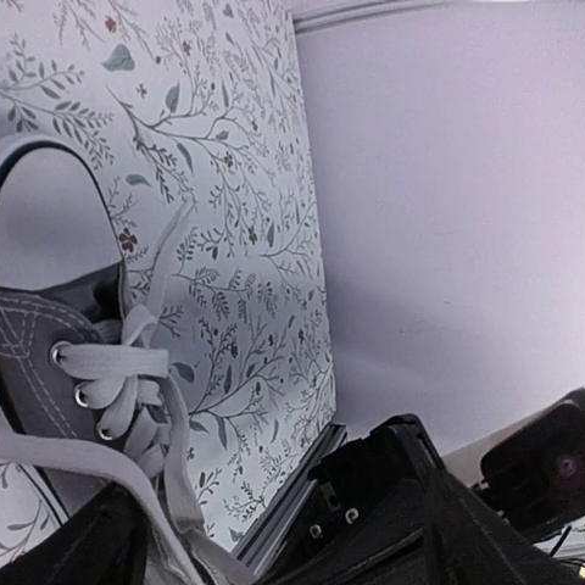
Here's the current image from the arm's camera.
- gripper advance to level with the shoe seen at (53, 360): 0.032 metres
- lateral and vertical end effector move to the shoe seen at (53, 360): left by 0.073 metres, then up by 0.017 metres
